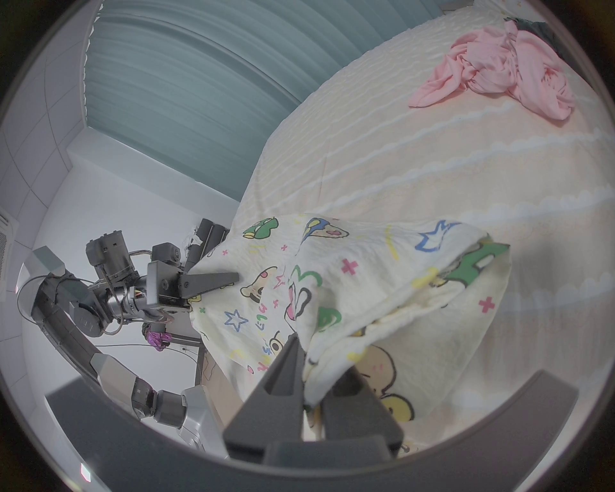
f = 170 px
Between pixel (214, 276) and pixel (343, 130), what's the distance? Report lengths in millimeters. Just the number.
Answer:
412
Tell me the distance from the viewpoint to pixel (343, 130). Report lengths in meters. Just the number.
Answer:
0.350
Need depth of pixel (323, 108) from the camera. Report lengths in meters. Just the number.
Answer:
0.539
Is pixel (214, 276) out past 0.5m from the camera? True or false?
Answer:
false
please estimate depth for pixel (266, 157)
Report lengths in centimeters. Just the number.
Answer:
89.3
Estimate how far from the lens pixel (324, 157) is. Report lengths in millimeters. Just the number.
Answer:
364
